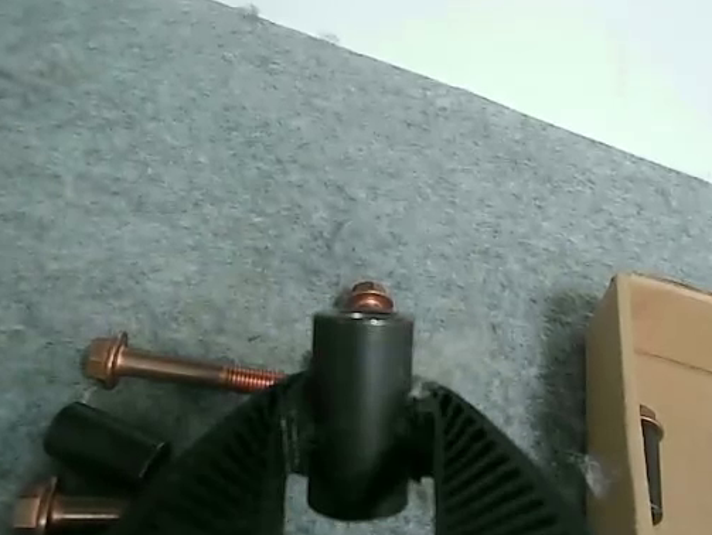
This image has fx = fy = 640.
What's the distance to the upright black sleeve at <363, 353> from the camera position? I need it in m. Close to 0.123 metres.
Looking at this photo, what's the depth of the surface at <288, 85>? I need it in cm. I'd say 40.2 centimetres.
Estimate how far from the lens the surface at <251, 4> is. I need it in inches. Roughly 18.2 inches.
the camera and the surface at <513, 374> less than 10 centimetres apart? No.
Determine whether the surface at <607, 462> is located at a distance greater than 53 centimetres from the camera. No.
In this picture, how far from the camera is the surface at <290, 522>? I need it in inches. Its depth is about 7.9 inches.
